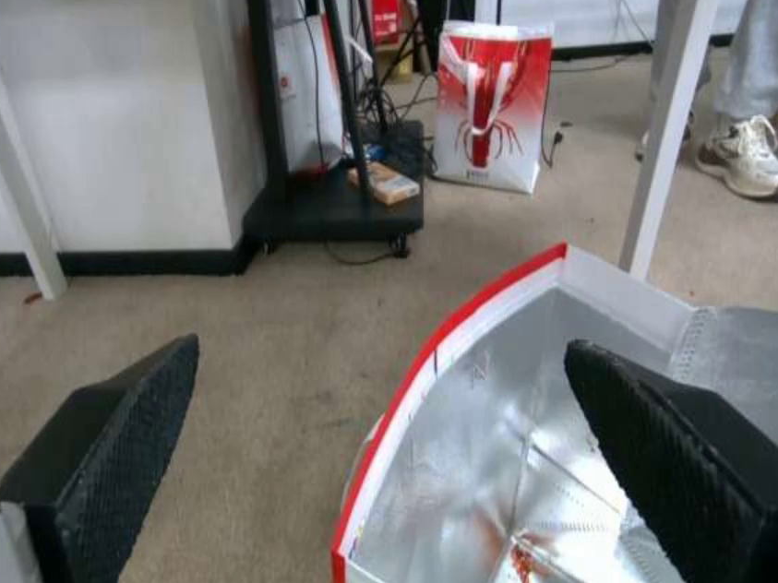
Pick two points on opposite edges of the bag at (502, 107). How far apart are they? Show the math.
Actual size ~ 27.3 cm
Endpoints: (438, 104), (544, 109)
Size in pixels = sqrt((544 - 438)**2 + (109 - 104)**2) = 106 px
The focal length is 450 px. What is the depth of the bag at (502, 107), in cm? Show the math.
Distance = focal length * actual size / size in pixels = 450 * 27.3 / 106 = 115.9 cm
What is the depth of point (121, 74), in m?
0.865
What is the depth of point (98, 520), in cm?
7.3
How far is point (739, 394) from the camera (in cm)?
27.3
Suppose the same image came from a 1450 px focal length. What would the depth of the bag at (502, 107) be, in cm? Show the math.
Distance = focal length * actual size / size in pixels = 1450 * 27.3 / 106 = 373.4 cm
